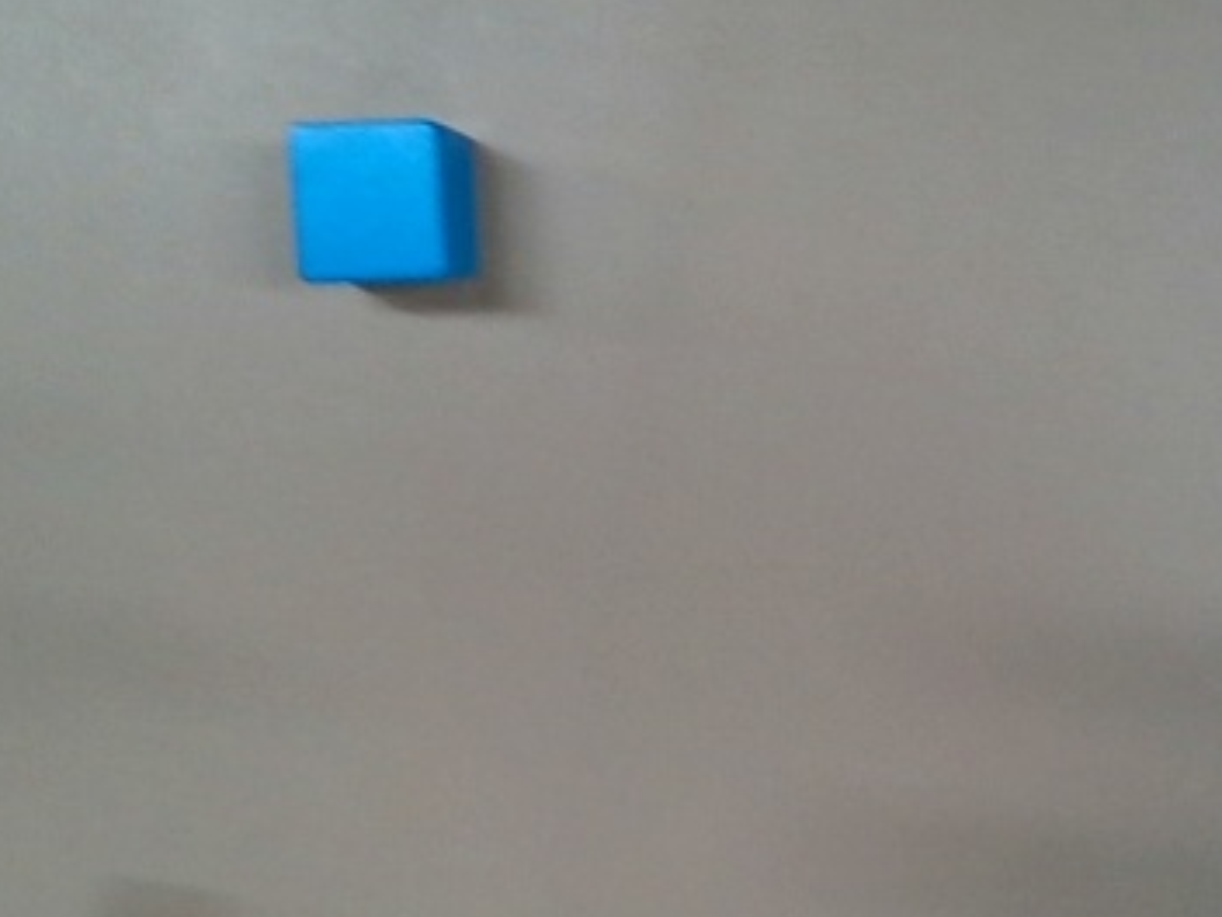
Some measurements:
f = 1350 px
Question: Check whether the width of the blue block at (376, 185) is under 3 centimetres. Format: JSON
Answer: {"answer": false}

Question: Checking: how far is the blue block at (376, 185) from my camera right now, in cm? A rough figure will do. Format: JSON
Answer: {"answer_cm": 43}

